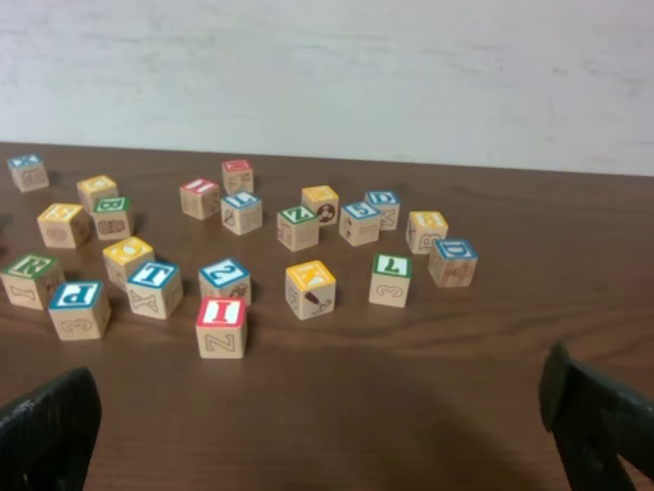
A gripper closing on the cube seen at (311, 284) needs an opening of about 4.0 centimeters.
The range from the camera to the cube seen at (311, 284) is 32.9 centimeters.
